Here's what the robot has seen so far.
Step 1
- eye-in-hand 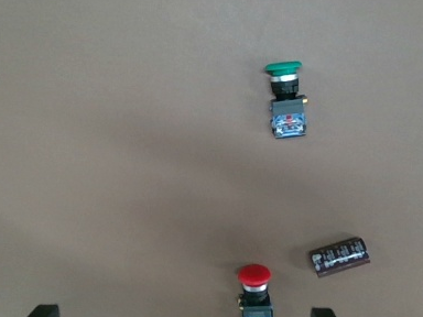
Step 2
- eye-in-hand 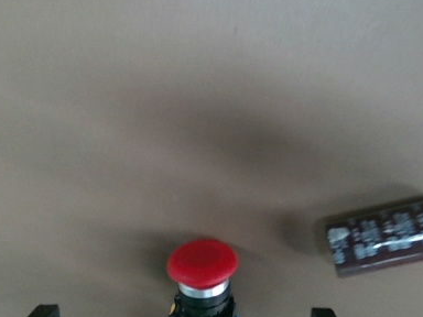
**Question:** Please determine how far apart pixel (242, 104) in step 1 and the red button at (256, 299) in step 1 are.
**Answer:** Straight line: 225 mm.

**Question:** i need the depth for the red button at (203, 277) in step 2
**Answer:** Close to 223 mm.

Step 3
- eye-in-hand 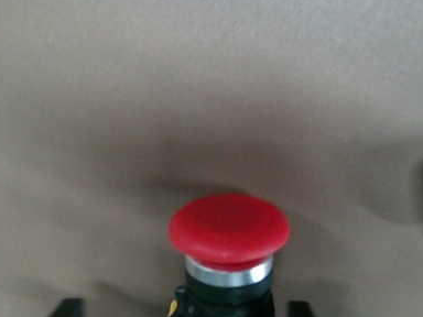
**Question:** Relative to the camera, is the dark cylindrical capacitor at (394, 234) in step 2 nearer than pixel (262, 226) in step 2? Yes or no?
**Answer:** Yes

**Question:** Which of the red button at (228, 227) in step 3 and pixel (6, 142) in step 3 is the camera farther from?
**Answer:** Pixel (6, 142) in step 3.

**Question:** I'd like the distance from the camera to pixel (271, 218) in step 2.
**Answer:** Around 242 mm.

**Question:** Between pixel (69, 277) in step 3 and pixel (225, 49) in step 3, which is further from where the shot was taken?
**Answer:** It's pixel (69, 277) in step 3.

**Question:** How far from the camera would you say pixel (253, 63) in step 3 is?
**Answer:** It's roughly 140 mm from the lens.

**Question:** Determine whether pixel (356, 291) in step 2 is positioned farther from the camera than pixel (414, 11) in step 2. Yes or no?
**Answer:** Yes

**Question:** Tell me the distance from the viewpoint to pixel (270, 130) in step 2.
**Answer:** 227 mm.

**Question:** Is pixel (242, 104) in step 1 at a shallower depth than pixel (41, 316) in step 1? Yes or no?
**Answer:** No

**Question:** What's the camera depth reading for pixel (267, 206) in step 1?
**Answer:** Looks like 497 mm.

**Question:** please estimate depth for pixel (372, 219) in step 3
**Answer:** 150 mm from the camera.

